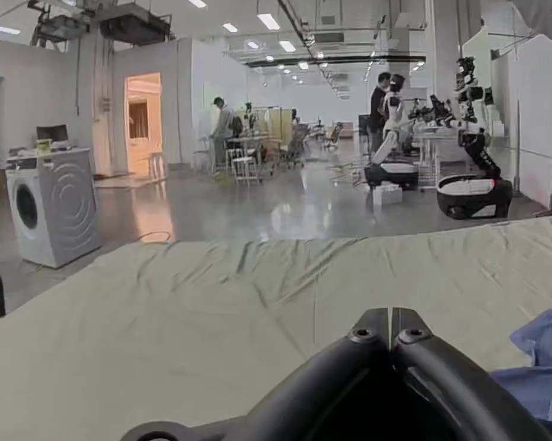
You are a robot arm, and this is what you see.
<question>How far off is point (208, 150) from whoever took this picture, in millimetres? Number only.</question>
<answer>7501</answer>
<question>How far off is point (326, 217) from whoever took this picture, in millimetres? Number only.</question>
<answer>3471</answer>
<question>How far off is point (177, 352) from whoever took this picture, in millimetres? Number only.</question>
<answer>690</answer>
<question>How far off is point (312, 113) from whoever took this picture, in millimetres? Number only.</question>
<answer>7446</answer>
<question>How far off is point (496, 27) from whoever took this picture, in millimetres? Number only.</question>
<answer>5158</answer>
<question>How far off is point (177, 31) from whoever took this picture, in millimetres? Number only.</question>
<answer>7318</answer>
